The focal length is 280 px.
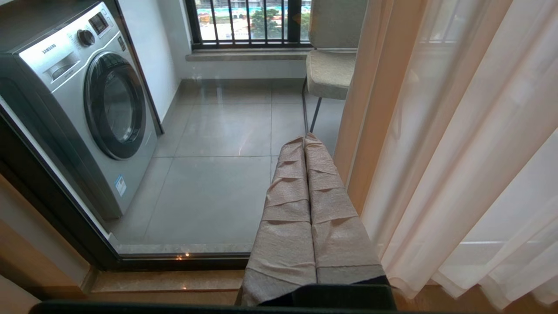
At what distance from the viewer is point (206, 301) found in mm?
1065

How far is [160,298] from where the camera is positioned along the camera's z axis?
1075mm

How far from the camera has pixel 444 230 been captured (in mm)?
744

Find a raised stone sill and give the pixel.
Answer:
(175,279)

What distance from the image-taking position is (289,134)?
163.8 centimetres
